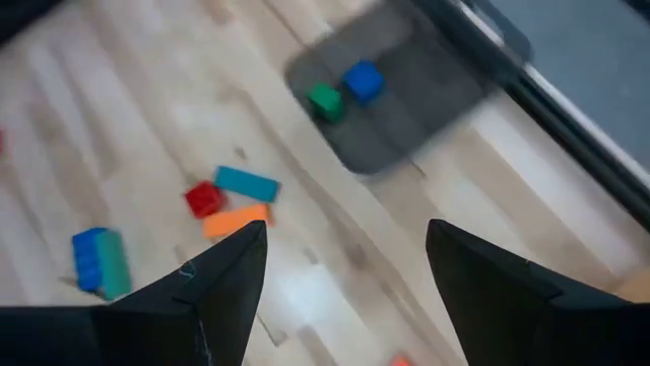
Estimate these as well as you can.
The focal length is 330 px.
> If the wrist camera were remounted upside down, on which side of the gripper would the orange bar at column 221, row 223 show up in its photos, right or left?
right
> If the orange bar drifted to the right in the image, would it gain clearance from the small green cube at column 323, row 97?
no
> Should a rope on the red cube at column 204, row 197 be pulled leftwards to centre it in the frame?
no
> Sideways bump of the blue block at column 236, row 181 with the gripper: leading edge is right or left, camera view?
left
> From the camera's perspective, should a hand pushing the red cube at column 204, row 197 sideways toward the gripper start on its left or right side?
left
